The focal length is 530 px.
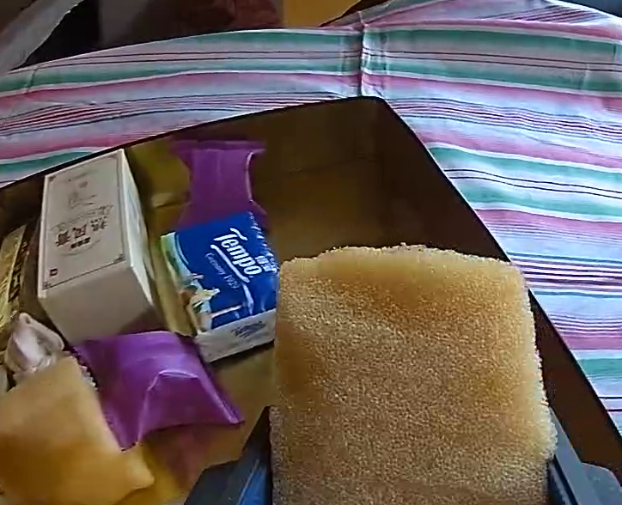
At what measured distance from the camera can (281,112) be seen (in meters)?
0.334

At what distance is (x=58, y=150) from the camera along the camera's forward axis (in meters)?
0.414

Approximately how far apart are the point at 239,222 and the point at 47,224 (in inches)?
4.26

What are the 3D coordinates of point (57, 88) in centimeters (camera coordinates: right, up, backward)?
(-26.8, 16.8, -48.7)

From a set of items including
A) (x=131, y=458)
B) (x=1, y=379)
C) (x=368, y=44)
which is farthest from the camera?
(x=368, y=44)

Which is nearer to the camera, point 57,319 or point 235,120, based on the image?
point 57,319

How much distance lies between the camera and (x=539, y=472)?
85 millimetres

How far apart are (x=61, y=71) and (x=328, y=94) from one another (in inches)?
11.62

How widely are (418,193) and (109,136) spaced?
0.882ft

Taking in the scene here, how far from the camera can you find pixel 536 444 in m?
0.088

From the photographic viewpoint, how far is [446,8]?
1.733 feet

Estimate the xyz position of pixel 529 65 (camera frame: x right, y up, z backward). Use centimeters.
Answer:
(21.0, 19.0, -47.1)

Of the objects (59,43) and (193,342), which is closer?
(193,342)

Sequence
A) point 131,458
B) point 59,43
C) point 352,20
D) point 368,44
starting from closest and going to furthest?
point 131,458 < point 368,44 < point 352,20 < point 59,43

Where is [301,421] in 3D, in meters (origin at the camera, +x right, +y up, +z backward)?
(-0.002, -0.032, -0.097)

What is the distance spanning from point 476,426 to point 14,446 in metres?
0.168

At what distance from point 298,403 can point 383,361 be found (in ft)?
0.060

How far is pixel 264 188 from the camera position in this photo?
14.10 inches

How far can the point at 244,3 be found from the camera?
2.739 ft

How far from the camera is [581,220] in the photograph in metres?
0.339

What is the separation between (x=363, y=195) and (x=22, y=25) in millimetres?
706

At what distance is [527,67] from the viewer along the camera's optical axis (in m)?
0.471

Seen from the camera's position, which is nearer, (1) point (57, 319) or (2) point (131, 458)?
(2) point (131, 458)
